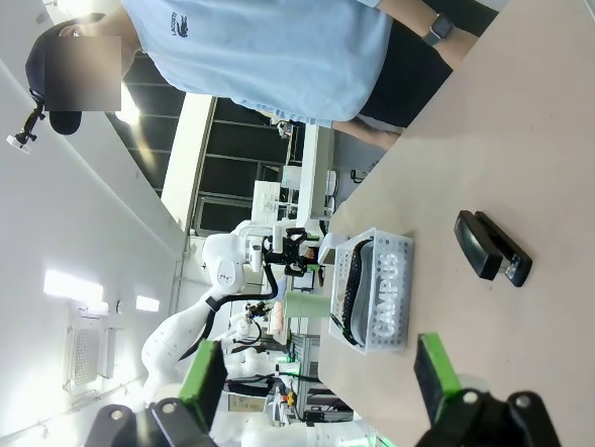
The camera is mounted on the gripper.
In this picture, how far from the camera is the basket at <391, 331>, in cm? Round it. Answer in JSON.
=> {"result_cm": 58}
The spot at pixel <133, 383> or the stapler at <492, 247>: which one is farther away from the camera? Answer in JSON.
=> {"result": "spot at pixel <133, 383>"}
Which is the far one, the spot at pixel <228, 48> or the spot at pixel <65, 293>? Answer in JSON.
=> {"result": "spot at pixel <65, 293>"}
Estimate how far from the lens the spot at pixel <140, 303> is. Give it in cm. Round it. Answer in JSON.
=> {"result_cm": 409}
